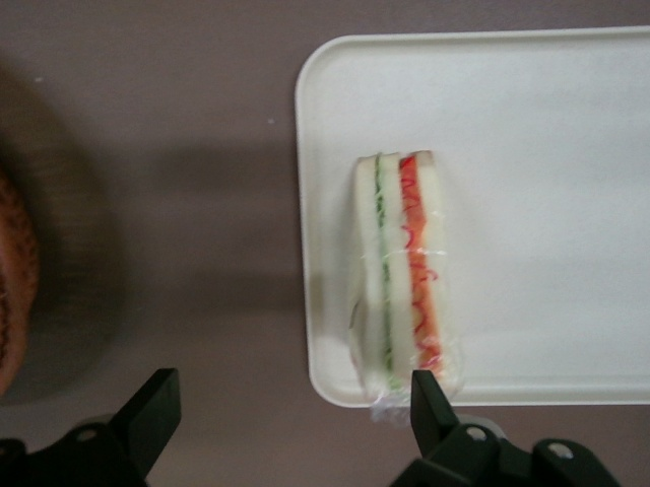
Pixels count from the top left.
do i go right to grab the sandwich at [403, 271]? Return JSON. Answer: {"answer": true}
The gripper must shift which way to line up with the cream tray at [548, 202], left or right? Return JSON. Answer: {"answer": "right"}
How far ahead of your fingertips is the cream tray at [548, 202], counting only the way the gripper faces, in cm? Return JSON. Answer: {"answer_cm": 11.7}
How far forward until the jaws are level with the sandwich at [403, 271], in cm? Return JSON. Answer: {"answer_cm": 6.4}
